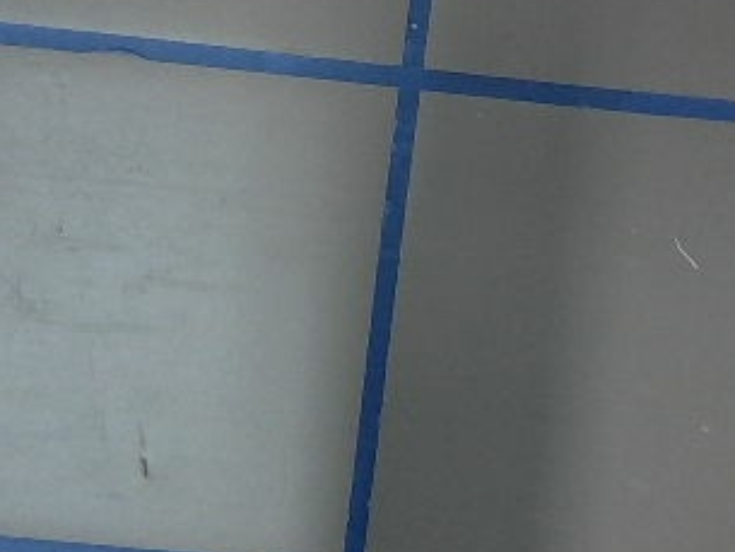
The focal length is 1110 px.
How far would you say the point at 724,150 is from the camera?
20.44 inches

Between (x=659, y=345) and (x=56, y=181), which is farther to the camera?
(x=659, y=345)

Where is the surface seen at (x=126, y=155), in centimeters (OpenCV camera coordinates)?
(-11.0, -5.5, 50.0)

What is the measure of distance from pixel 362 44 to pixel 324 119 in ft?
0.125

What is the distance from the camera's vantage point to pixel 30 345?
0.514 m

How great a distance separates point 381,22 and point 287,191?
88 millimetres

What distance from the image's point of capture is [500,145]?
512 mm

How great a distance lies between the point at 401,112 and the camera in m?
0.505

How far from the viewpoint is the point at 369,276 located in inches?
20.43

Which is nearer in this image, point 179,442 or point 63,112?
point 63,112

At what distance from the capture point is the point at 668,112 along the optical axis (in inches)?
20.22

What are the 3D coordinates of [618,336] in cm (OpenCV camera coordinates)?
(11.7, 2.8, 53.3)

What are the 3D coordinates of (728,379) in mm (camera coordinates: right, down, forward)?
(170, 48, 541)

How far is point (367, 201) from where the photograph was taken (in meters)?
0.512

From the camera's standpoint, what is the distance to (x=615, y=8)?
0.503 meters

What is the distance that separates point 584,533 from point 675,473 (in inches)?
2.05

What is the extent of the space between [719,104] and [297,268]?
208 millimetres

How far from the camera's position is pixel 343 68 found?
0.499 meters

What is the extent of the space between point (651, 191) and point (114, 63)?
0.830ft

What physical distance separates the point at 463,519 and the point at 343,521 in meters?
0.057
